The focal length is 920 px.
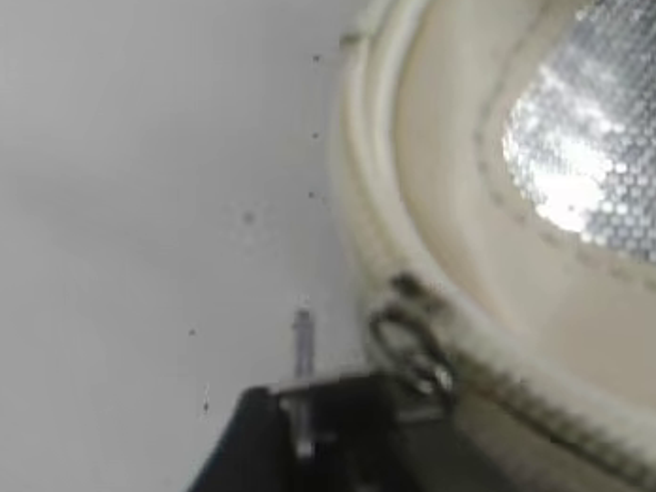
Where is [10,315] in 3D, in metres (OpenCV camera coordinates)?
(-0.073, 0.016, 0.210)

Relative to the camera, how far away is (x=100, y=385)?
20.3 cm

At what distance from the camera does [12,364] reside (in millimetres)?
206

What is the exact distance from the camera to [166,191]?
219 millimetres

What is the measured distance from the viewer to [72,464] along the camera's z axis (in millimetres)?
198

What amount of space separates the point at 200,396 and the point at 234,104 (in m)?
0.072

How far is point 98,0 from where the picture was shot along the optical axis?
9.54 inches

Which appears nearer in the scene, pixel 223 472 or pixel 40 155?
pixel 223 472

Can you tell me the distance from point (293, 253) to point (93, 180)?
2.07 inches

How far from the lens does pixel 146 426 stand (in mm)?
200

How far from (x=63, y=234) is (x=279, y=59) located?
6.9 centimetres

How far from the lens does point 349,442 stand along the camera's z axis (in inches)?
4.04

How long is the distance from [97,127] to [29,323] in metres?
0.052

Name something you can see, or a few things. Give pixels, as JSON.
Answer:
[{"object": "zipper", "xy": [415, 366]}]

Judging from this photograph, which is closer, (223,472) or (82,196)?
(223,472)

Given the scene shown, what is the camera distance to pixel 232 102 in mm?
227

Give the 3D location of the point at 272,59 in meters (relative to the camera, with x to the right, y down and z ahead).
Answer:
(-0.014, -0.047, 0.231)
